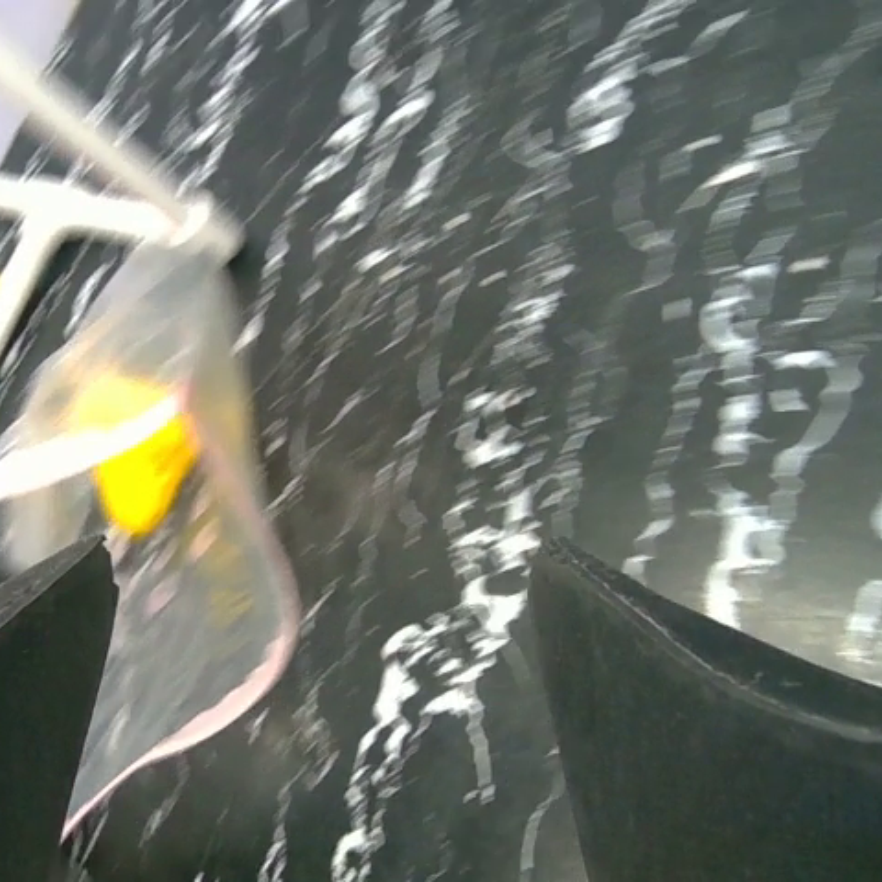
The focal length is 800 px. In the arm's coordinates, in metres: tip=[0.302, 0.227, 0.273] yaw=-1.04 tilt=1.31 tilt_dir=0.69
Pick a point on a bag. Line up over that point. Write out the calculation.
Bag: pixel (182, 554)
Where the gripper would land: (611, 681)
Error right in the image: about -0.219 m
Error up in the image: about 0.080 m
Image right, in the arm's axes = (cos(yaw), sin(yaw)) = (cos(-1.04), sin(-1.04)) = (0.506, -0.862)
Image up, in the arm's axes = (-sin(yaw), cos(yaw)) = (0.862, 0.506)
Move = error right * image right + error up * image up = -0.219 * (0.506, -0.862) + 0.080 * (0.862, 0.506) = (-0.042, 0.229) m
New position = tip + move = (0.302, 0.227) + (-0.042, 0.229) = (0.260, 0.456) m
Length of the move = sqrt((-0.042)^2 + 0.229^2) = 0.233 m
Lined up before the move (within 0.02 m)? 0.233 >= 0.02, so no
